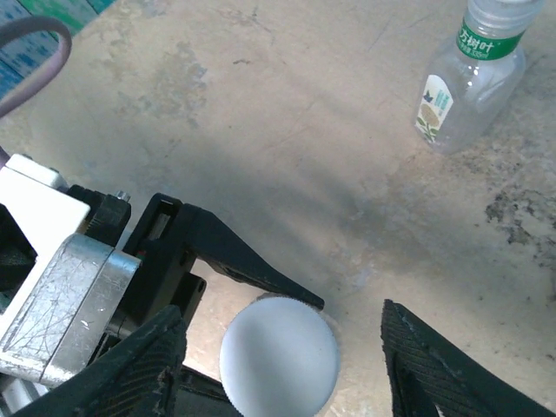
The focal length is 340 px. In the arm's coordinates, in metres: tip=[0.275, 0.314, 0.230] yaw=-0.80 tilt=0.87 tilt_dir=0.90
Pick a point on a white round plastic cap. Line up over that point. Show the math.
White round plastic cap: at (279, 352)
Spot straight below the gripper: (293, 325)
Offset right in the picture ≈ -0.006 m
Offset up in the picture ≈ -0.009 m
Picture right, in the arm's axes = (cos(yaw), sin(yaw)) = (cos(-0.80), sin(-0.80)) = (0.697, -0.717)
Picture up, in the arm's axes = (-sin(yaw), cos(yaw)) = (0.717, 0.697)
Move = offset right · picture right + offset up · picture up = -0.006 · (0.697, -0.717) + (-0.009) · (0.717, 0.697) = (-0.011, -0.002) m
New position = tip + move = (0.275, 0.314) + (-0.011, -0.002) = (0.264, 0.312) m
Distance to move = √((-0.011)² + (-0.002)²) = 0.011 m
Lined up before moving (within 0.02 m)? 0.011 < 0.02, so yes
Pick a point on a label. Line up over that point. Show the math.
Label: at (478, 47)
Spot straight below the gripper: (293, 325)
Offset right in the picture ≈ 0.119 m
Offset up in the picture ≈ 0.179 m
Picture right, in the arm's axes = (cos(yaw), sin(yaw)) = (cos(-0.80), sin(-0.80)) = (0.697, -0.717)
Picture up, in the arm's axes = (-sin(yaw), cos(yaw)) = (0.717, 0.697)
Move = offset right · picture right + offset up · picture up = 0.119 · (0.697, -0.717) + 0.179 · (0.717, 0.697) = (0.211, 0.039) m
New position = tip + move = (0.275, 0.314) + (0.211, 0.039) = (0.486, 0.353) m
Distance to move = √(0.211² + 0.039²) = 0.215 m
Lined up before moving (within 0.02 m)? 0.215 ≥ 0.02, so no
